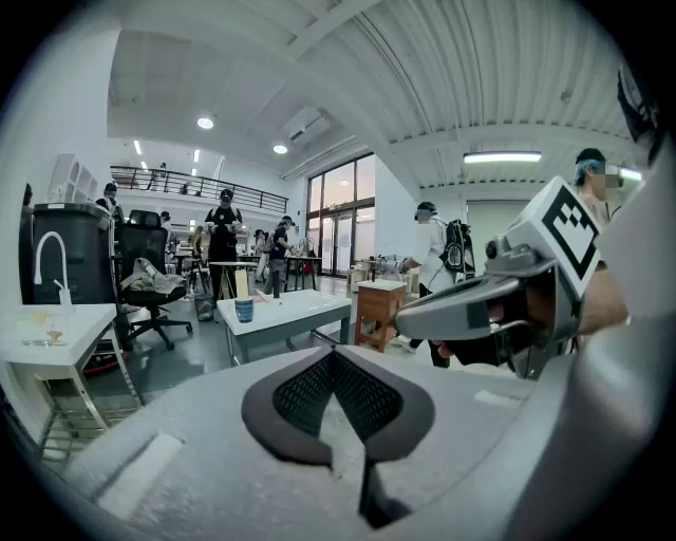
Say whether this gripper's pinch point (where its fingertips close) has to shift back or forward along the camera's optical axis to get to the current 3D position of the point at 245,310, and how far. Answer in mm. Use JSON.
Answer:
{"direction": "forward", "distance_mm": 446}

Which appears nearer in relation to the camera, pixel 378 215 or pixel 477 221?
pixel 477 221

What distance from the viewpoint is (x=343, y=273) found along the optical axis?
556.9 cm

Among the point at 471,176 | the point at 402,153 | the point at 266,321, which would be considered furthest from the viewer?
the point at 471,176

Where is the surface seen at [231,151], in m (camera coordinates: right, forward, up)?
(-3.949, 4.610, 4.428)

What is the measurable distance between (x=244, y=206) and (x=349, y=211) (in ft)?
13.049

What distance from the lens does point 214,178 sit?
4762 millimetres

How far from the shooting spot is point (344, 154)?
482.1cm

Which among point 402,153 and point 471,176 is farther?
point 471,176

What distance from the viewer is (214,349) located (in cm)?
102.4

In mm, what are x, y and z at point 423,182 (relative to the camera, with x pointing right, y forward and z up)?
(2037, 3204, 2014)

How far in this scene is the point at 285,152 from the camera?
216.46 inches

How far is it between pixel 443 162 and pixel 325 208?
432.3 centimetres

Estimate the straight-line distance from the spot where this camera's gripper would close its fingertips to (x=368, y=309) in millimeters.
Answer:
1803

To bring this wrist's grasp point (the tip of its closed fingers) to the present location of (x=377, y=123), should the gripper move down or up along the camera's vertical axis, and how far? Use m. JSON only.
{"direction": "up", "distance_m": 1.996}

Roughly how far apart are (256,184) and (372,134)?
18.809 feet

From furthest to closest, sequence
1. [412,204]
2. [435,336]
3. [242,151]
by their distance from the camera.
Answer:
1. [242,151]
2. [412,204]
3. [435,336]

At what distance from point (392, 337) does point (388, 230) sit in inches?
117.79

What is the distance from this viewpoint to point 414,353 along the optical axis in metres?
1.579

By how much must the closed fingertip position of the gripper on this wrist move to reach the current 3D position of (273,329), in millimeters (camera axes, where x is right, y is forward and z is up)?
(-272, 510, -203)

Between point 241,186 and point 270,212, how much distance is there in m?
1.575

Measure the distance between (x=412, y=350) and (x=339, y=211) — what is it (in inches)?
196.05

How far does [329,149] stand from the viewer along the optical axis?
15.820 ft

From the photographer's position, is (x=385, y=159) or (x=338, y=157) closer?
(x=385, y=159)

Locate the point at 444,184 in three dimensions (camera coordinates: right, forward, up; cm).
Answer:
(256.5, 310.7, 199.1)

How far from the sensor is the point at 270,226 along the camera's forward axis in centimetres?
619.5

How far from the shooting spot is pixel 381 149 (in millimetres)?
1953
